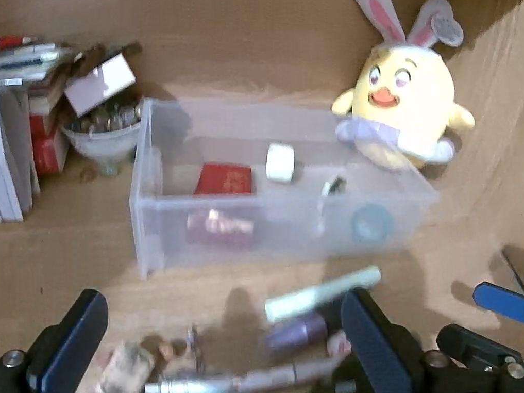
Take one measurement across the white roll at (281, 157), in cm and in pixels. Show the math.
Real size ~ 4.1 cm
Opposite edges: (278, 182), (283, 144)
Size in pixels = sqrt((283 - 278)**2 + (182 - 144)**2) = 38 px
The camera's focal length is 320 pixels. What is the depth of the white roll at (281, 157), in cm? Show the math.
Depth = focal length * real size / size in pixels = 320 * 4.1 / 38 = 34.5 cm
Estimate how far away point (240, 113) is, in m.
0.328
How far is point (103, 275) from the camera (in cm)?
23.6
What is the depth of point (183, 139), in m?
0.340
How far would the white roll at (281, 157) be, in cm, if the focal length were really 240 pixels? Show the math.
Depth = focal length * real size / size in pixels = 240 * 4.1 / 38 = 25.9 cm
